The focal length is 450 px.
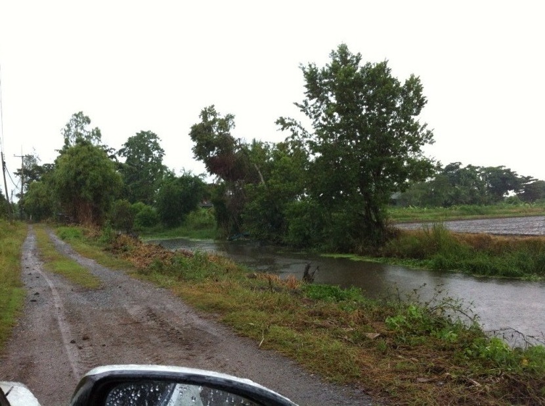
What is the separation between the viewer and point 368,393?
4.36 metres

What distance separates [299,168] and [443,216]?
19.9m

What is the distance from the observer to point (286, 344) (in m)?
5.81

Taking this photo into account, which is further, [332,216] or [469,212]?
[469,212]

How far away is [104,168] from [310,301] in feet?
93.7

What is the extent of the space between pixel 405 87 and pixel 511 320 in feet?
49.2

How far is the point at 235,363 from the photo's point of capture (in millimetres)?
5340

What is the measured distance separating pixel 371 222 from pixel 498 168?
5193cm

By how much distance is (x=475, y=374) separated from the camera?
15.3 feet

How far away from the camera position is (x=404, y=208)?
2120 inches

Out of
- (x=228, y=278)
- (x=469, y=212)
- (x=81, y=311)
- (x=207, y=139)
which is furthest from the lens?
(x=469, y=212)

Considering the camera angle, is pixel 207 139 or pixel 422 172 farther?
pixel 207 139

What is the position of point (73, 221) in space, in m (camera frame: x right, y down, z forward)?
(-17.30, 1.60, 39.34)

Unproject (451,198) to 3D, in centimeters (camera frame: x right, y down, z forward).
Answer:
(2266, -58, 5738)

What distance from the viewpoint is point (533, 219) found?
37719mm

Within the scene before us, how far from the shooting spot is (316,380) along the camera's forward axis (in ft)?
15.5

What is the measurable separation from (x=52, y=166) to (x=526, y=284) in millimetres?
56583

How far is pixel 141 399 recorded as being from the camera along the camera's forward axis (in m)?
1.59

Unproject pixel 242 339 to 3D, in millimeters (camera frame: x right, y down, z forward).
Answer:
(-415, 1898, 6297)

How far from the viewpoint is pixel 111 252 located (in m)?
19.0

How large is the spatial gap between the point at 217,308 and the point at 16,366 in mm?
3376

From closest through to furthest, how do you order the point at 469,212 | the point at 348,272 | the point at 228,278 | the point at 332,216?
the point at 228,278 → the point at 348,272 → the point at 332,216 → the point at 469,212

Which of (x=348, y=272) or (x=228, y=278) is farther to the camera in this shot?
(x=348, y=272)
